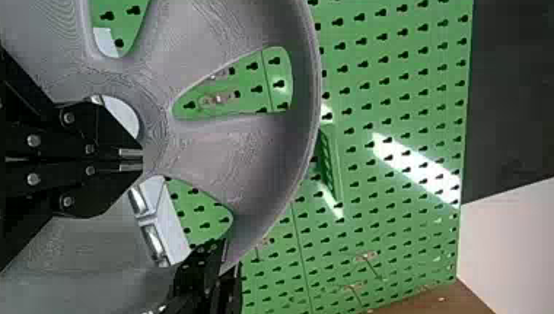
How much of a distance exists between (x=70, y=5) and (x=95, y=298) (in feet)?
0.648

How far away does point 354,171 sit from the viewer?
0.811m

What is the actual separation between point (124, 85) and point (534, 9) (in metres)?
1.052

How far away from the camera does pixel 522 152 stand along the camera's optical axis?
100.2 cm

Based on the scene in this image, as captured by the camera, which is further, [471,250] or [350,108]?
[471,250]

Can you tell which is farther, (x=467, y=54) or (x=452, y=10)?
(x=467, y=54)

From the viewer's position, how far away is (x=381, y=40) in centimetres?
70.3

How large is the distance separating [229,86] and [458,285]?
3.224 feet

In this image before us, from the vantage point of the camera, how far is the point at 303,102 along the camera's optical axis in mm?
236

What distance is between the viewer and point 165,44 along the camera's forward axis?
17.7 centimetres

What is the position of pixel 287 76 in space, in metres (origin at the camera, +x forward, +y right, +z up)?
(0.687, 0.023, 0.175)

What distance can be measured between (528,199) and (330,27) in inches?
38.71

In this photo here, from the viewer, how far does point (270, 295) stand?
2.970ft

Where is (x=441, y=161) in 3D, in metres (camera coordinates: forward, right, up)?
(0.859, 0.442, -0.012)

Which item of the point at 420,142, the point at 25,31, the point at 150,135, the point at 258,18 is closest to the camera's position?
the point at 25,31

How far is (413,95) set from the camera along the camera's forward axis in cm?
76.8

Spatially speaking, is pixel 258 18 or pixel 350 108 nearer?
pixel 258 18

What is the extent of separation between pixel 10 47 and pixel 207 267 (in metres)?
0.169

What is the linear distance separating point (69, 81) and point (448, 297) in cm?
119.3

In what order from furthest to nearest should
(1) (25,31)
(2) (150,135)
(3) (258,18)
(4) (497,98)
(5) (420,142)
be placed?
(4) (497,98)
(5) (420,142)
(3) (258,18)
(2) (150,135)
(1) (25,31)

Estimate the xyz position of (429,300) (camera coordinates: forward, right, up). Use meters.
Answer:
(1.019, 0.490, -0.460)

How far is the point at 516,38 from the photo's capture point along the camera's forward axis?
0.849m

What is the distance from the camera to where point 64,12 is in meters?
0.145
